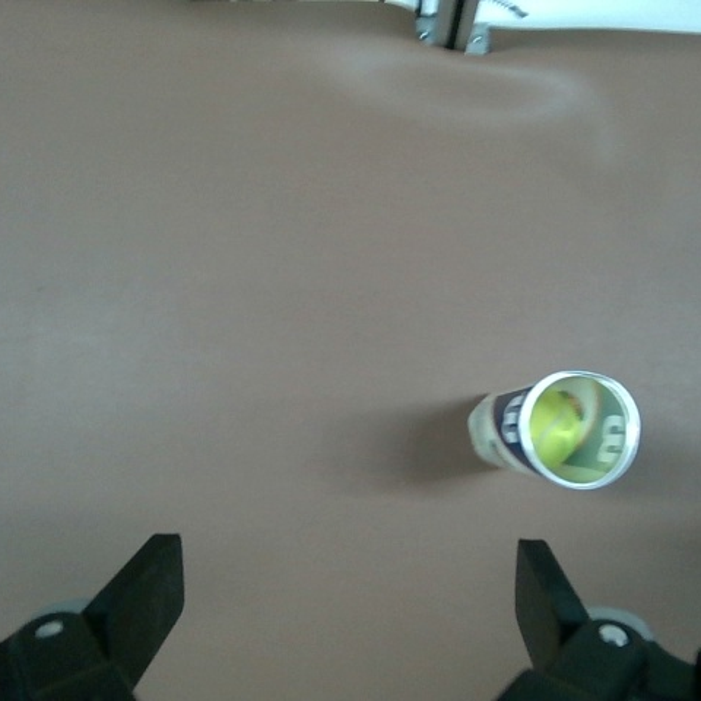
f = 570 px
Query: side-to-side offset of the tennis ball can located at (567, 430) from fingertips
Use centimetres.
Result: right by 14.8
